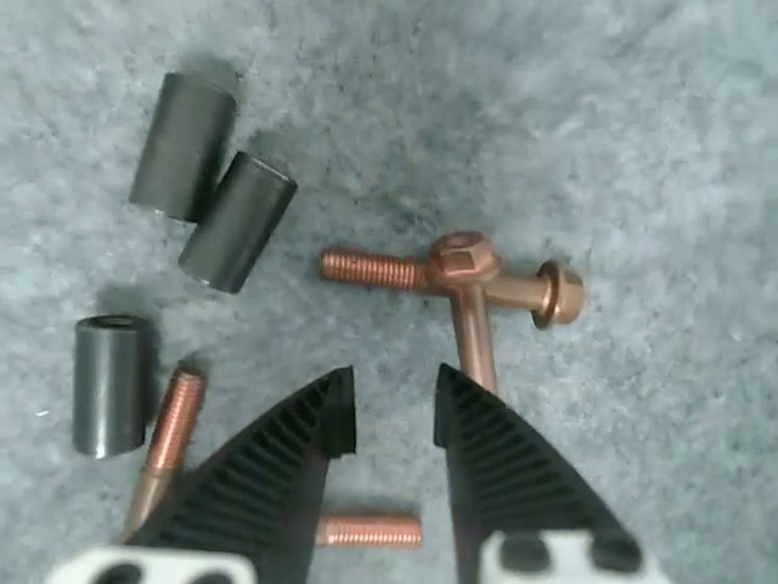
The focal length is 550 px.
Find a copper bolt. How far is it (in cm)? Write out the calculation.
Pixel: (182, 400)
Endpoints: (148, 451), (183, 462)
Apparent size = sqrt((183 - 148)^2 + (462 - 451)^2) = 37 px
Physical size: about 1.0 cm
Distance from the camera = focal length * physical size / apparent size = 550 * 1.0 / 37 = 14.9 cm
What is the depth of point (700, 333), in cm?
18.0
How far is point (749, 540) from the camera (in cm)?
19.5
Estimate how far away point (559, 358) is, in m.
0.175
